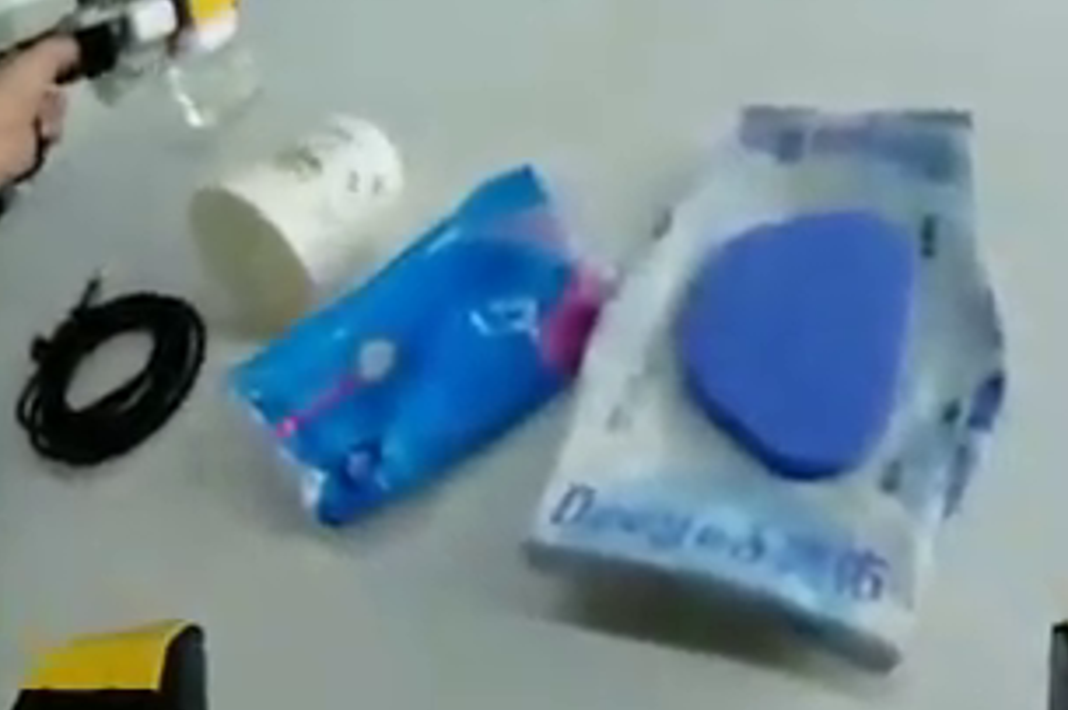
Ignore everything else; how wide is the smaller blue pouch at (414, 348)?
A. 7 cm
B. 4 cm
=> A. 7 cm
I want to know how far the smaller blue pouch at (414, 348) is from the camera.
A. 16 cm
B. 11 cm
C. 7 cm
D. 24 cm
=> D. 24 cm
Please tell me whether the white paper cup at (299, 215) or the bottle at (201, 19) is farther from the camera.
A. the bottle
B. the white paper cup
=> A. the bottle
